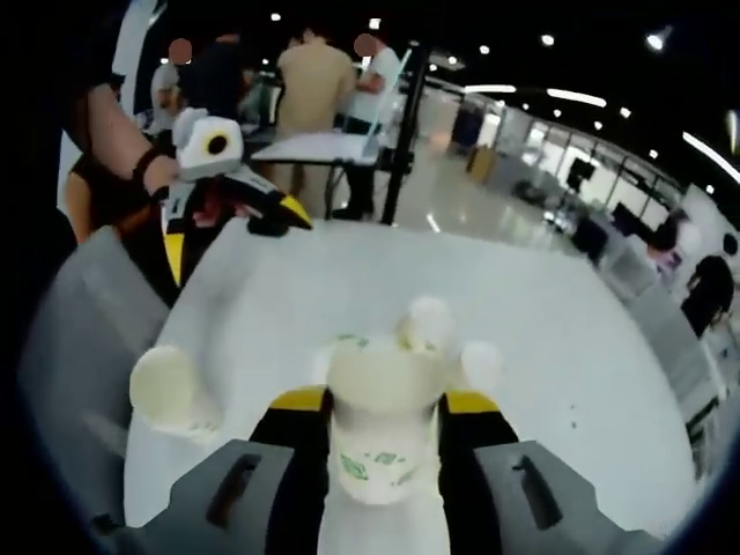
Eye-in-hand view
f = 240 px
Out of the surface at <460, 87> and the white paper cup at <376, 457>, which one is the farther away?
the surface at <460, 87>
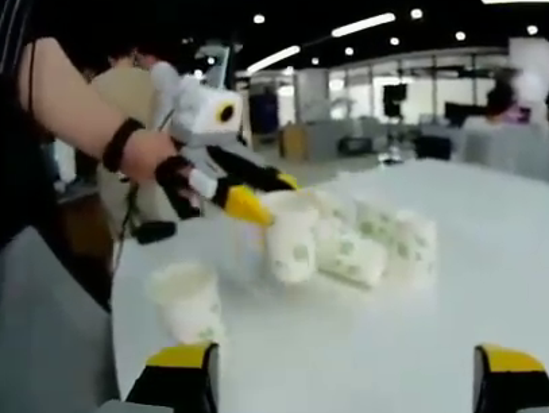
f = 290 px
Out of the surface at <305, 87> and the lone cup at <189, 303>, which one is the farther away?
the surface at <305, 87>
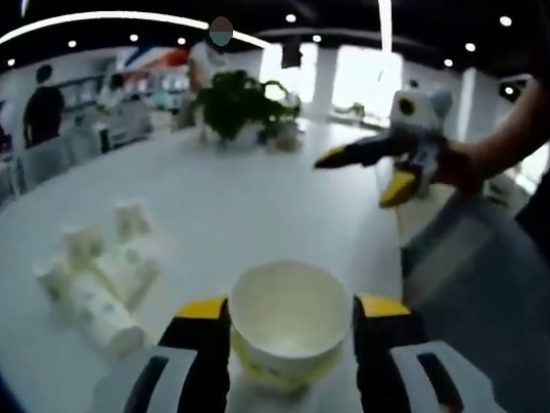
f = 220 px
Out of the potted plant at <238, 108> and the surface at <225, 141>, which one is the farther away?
the surface at <225, 141>
